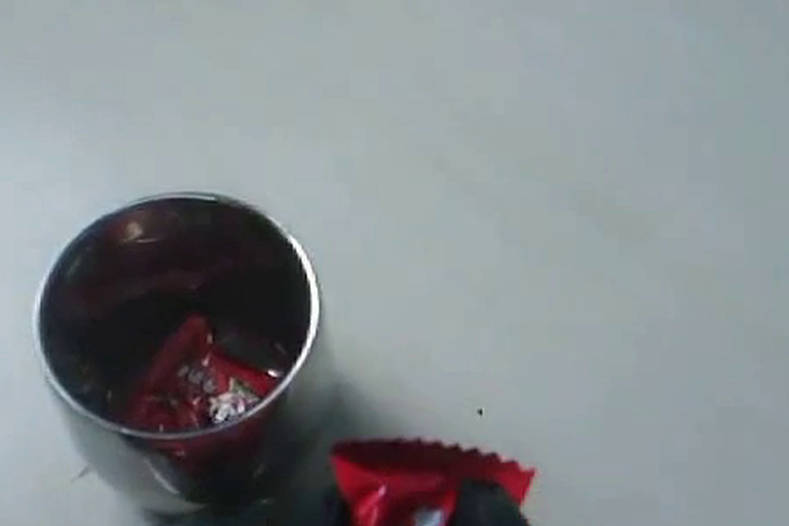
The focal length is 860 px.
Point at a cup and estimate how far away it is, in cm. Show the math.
Position in the image: (170, 262)
Endpoints: (161, 194), (203, 506)
Apparent span = sqrt((203 - 161)^2 + (506 - 194)^2) = 315 px
True span ≈ 8.2 cm
Depth = focal length * true span / apparent span = 860 * 8.2 / 315 = 22.4 cm
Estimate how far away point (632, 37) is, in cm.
36.3
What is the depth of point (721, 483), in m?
0.276
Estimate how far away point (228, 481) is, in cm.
22.5
